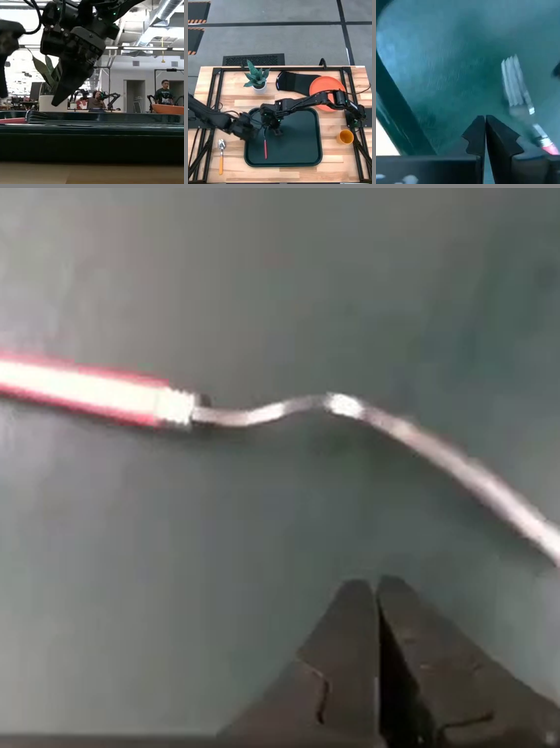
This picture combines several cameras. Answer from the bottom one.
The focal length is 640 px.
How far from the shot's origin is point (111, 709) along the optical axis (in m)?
0.164

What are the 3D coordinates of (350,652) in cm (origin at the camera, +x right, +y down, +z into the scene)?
(0.8, 2.2, 7.5)

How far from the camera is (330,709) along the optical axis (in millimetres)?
61

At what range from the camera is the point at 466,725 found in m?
0.058

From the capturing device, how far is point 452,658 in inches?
2.86

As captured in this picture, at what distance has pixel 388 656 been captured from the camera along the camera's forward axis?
0.265 feet

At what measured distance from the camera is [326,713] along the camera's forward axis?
60 millimetres

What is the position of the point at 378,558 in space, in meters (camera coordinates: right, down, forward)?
(0.024, 0.022, 0.152)

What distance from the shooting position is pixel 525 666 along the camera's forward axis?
0.141 m

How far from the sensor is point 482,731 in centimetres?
5.6

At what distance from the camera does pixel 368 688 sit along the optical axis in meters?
0.066
